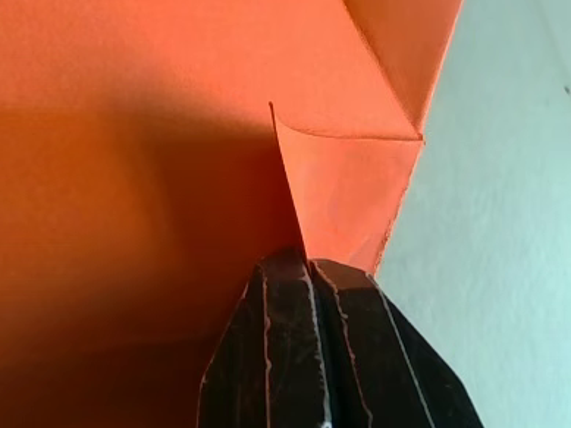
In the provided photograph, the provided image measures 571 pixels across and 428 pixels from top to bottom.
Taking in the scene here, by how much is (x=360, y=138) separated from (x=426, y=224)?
0.03 meters

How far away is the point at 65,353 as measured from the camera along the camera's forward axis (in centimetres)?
8.1

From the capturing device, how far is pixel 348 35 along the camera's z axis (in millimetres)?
142

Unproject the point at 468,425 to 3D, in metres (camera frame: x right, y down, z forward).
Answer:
(0.020, 0.023, 0.063)

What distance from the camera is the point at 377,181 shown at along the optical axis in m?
0.13

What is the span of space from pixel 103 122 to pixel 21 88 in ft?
0.04

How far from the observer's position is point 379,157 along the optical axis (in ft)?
0.42

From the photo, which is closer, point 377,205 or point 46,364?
point 46,364

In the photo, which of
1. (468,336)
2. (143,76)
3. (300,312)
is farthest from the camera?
(468,336)

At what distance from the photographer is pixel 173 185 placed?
98 mm

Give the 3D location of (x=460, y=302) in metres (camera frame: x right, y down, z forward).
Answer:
(0.042, 0.021, 0.141)

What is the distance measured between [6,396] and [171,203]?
3.8cm

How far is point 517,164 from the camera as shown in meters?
0.18

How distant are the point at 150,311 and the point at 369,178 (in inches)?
2.28

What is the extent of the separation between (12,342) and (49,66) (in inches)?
1.78

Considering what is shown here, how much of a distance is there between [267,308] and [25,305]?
3.5 cm

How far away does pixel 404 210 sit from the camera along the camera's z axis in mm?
133

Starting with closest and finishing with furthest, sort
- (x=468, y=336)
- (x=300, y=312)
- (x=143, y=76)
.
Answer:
(x=300, y=312), (x=143, y=76), (x=468, y=336)

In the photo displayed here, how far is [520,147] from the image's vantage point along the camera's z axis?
0.18 meters

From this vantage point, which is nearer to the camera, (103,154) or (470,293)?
(103,154)

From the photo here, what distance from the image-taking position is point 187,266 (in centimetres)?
9.4

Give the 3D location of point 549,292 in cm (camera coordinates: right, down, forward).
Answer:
(7.6, 2.3, 16.7)

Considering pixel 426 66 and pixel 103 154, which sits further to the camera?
pixel 426 66
